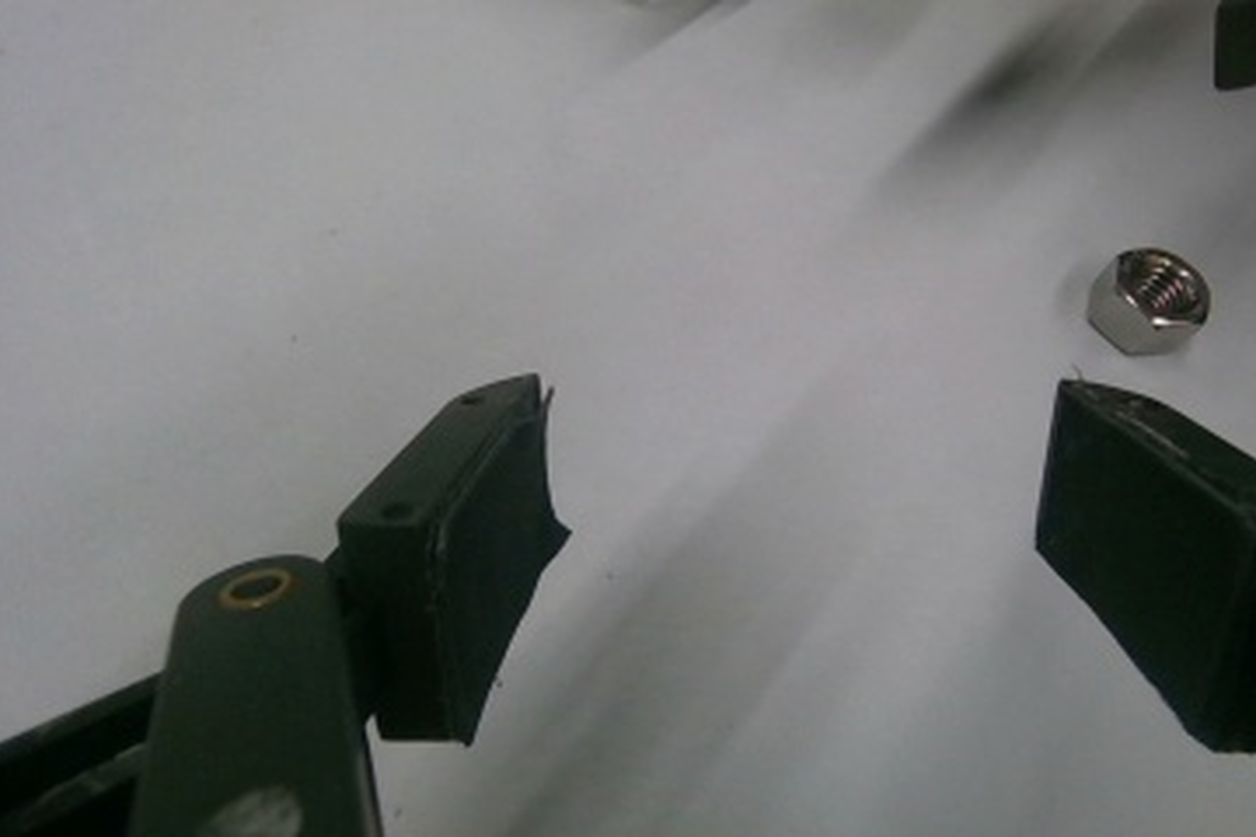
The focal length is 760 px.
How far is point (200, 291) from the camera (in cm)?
15.3
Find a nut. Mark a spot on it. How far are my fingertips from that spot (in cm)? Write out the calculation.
Where the fingertips would meet: at (786, 432), depth ≈ 11.2 cm
Nut: at (1153, 294), depth ≈ 16.2 cm
Forward = object depth - fingertip depth = 16.2 - 11.2 = 5.0 cm
Right of the fingertips ≈ 8.4 cm
Down from the fingertips ≈ -2.9 cm
Total distance = sqrt(forward^2 + right^2 + down^2) = sqrt(5.0^2 + 8.4^2 + (-2.9)^2) = 10.2 cm
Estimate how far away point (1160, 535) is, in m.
0.074
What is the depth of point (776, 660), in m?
0.130
